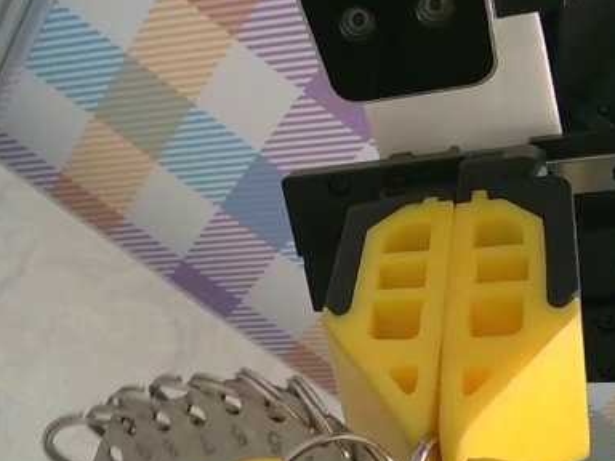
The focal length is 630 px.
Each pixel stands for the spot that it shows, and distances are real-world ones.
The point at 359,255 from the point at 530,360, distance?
0.047 m.
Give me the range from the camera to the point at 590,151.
0.157 m.
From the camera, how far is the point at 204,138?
0.730 m.
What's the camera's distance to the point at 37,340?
0.570 m.
